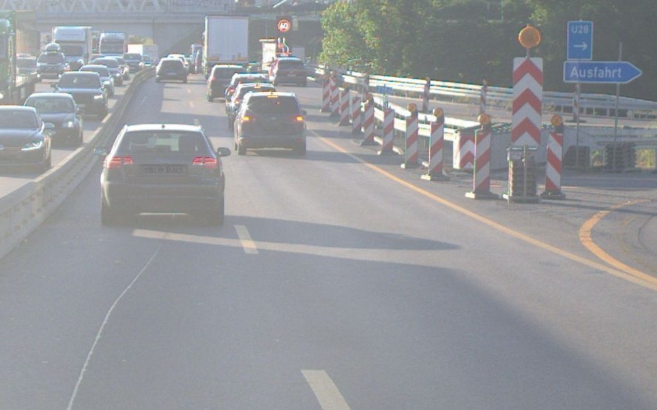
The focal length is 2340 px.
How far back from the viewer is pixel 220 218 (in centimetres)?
3188

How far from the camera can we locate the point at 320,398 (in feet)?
44.3

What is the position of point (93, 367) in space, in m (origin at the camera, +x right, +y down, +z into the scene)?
(-1.50, 1.03, 14.84)

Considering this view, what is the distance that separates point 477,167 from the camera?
164ft

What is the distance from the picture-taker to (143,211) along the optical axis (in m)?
31.2

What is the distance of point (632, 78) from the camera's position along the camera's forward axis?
180ft

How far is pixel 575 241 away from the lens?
30331 mm

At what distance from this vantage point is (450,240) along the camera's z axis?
30420 millimetres

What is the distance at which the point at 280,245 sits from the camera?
28.5 m

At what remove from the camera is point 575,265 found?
26.1 meters

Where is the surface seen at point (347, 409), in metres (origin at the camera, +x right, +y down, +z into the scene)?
(0.11, 1.12, 12.90)

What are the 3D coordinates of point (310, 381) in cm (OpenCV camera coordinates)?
(-11, 107, 1425)
